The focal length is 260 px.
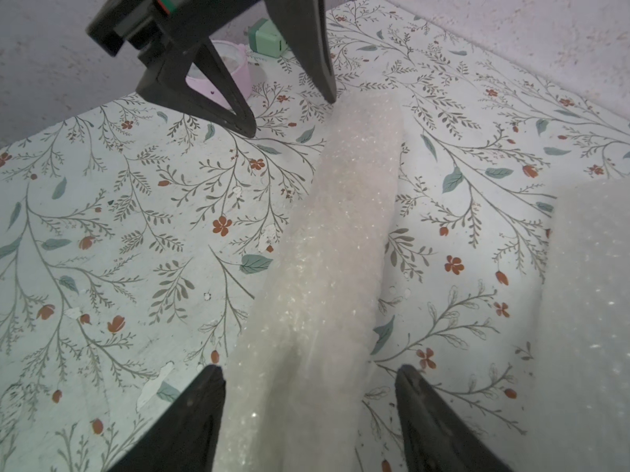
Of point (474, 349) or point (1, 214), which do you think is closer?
point (474, 349)

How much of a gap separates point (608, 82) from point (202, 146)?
537mm

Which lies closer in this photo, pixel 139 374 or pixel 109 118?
pixel 139 374

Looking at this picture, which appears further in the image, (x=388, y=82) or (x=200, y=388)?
(x=388, y=82)

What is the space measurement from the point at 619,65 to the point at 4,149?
744mm

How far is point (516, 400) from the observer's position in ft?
0.613

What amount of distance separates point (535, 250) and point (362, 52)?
329mm

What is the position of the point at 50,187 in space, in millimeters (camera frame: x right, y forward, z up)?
(-262, 254, 45)

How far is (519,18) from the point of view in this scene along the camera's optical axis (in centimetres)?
39.1

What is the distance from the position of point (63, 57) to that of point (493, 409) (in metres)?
0.549

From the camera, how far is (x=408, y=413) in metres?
0.086

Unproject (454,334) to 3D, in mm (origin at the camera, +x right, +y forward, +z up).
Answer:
(106, 205, -70)

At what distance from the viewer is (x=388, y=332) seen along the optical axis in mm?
204

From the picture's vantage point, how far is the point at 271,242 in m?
0.236

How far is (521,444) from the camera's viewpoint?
17.5 centimetres

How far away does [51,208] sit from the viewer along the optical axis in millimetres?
242

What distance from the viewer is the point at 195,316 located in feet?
0.667
